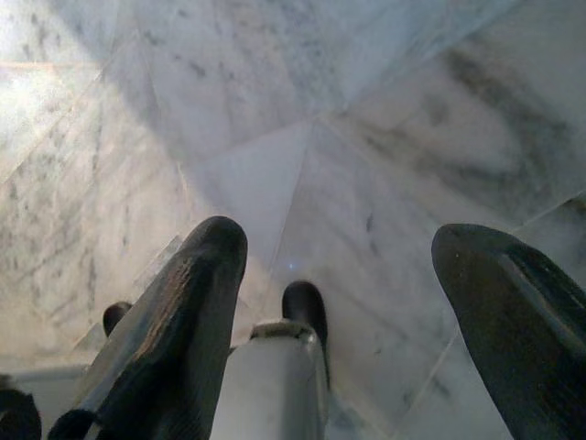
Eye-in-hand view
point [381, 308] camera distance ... 620 mm.
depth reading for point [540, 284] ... 66 mm.
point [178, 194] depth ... 659 mm.
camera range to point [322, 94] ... 635 mm.
